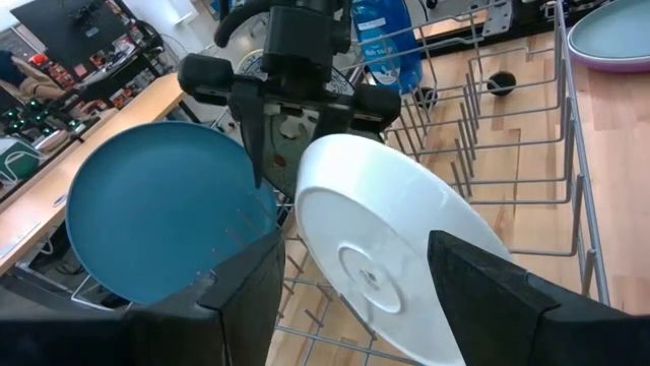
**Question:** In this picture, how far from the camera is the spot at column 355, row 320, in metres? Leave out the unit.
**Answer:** 0.408

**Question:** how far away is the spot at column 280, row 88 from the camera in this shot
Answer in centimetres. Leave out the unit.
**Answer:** 28.2

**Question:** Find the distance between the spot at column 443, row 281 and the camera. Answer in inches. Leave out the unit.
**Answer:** 3.7

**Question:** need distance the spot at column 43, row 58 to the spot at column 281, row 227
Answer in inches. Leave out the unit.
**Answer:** 110.7

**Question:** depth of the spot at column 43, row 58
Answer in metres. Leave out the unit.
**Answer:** 2.323

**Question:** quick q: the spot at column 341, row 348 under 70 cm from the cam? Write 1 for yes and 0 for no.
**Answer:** 1

